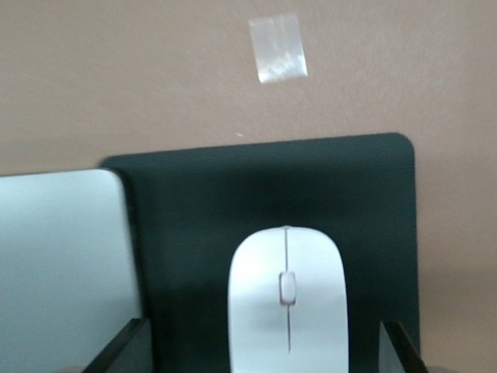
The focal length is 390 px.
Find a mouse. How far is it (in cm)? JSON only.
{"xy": [286, 283], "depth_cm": 19.1}
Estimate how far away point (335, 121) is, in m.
0.19
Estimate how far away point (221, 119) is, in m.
0.19
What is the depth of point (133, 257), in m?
0.19
